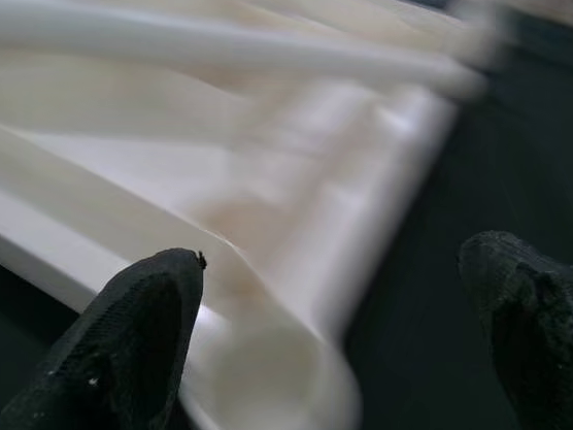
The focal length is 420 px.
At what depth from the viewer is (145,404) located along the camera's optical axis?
73mm

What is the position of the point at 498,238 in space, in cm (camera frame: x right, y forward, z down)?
(4.7, 9.2, 0.5)

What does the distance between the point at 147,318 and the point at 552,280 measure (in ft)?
0.23

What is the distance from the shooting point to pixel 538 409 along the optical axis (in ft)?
0.23

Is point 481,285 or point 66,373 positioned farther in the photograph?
point 481,285

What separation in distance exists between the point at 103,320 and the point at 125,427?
1.7 centimetres

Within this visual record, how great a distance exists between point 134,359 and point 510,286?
0.07 m

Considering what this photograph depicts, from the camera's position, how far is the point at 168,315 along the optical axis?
82mm

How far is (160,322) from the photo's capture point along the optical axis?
0.256 feet

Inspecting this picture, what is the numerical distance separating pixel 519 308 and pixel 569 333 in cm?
1.1

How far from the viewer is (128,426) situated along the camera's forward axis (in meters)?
0.07

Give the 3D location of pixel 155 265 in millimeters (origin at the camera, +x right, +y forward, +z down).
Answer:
(-26, 84, 10)

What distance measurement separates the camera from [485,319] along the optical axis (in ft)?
0.29

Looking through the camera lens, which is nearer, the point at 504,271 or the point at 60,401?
the point at 60,401

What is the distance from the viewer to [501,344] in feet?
0.27

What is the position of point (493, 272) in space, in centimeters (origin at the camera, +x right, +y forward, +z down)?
(4.3, 8.6, 1.2)

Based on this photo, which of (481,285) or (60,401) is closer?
(60,401)

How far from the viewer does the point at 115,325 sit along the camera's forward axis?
68 millimetres

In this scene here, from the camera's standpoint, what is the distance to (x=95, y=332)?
0.217ft

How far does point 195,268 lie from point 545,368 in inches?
2.80

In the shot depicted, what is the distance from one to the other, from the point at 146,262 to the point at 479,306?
71 millimetres
